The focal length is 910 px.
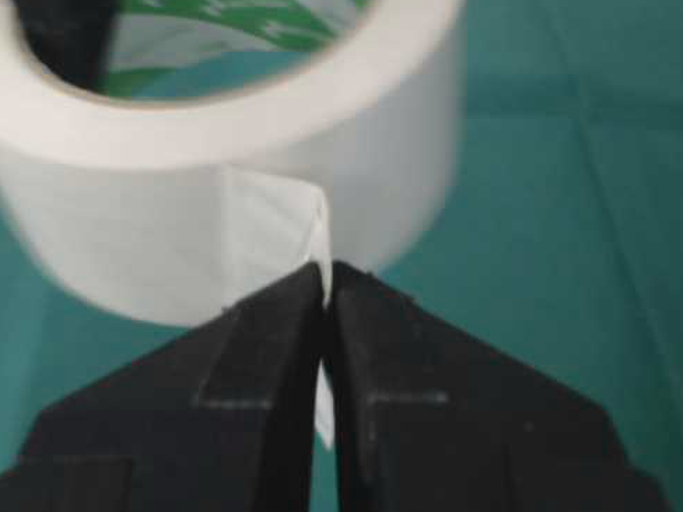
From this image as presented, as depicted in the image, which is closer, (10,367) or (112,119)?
(112,119)

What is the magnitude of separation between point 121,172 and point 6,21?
0.044 meters

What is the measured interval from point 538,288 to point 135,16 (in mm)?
220

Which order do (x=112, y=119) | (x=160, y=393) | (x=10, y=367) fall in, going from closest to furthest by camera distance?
(x=160, y=393), (x=112, y=119), (x=10, y=367)

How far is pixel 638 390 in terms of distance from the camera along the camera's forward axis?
1.151 feet

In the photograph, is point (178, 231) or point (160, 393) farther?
point (178, 231)

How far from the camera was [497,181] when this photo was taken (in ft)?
1.426

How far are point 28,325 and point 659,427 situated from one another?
254 mm

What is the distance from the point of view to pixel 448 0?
16.7 centimetres

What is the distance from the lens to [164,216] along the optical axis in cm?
16.5

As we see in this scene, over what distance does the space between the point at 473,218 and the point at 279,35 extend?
19.1cm

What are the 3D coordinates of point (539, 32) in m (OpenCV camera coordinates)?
(0.109, -0.123, 0.506)

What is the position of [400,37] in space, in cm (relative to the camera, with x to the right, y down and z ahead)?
(1.0, -3.9, 16.1)

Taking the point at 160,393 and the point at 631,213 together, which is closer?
the point at 160,393

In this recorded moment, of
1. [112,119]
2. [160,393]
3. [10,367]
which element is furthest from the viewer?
[10,367]

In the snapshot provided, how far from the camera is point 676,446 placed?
33.3 cm

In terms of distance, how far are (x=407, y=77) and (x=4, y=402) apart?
10.15 inches

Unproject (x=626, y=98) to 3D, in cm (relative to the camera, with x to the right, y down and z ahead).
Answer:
(14.7, -8.1, 47.2)

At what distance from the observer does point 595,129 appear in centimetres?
45.7

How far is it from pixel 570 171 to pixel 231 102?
0.311m

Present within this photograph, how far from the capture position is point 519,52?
49.6cm

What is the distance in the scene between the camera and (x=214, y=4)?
0.786 feet

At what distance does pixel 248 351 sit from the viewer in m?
0.099
